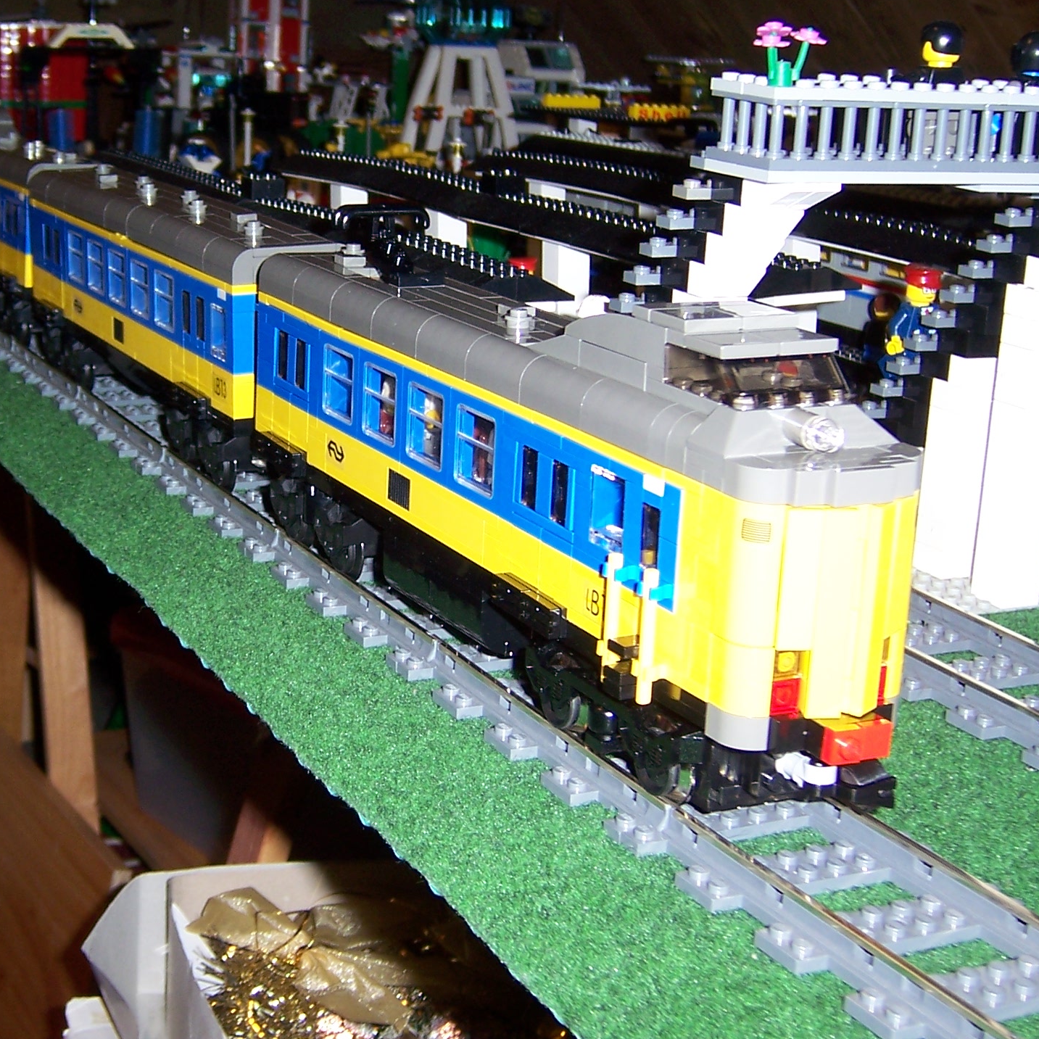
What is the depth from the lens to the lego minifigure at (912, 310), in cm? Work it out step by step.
Opposite edges: (925, 265), (894, 356)
Physical span across the line of sight ≈ 3.4 cm
Span in pixels = √((925 - 894)² + (356 - 265)²) = 96 px
Focal length ≈ 1940 px
Distance from the camera = focal length · physical span / span in pixels = 1940 · 3.4 / 96 = 68.7 cm
